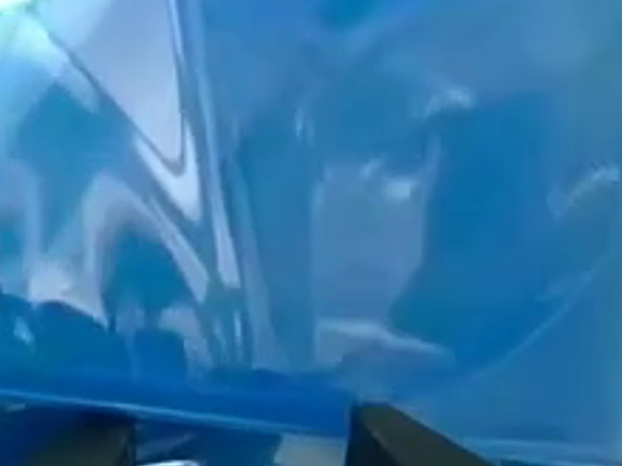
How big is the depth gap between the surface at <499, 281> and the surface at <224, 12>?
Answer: 27 mm
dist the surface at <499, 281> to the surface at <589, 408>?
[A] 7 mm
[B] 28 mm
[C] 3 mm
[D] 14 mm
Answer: B
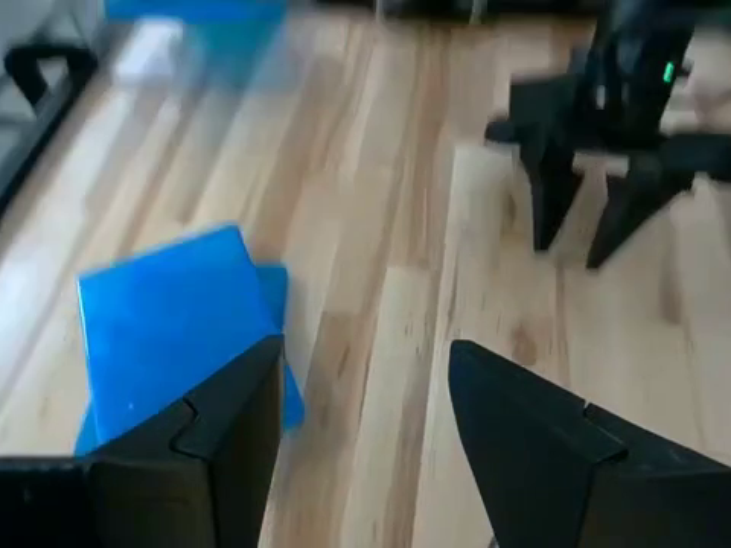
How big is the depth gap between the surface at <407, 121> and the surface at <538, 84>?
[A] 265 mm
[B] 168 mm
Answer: B
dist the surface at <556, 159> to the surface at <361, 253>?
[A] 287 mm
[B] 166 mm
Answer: B
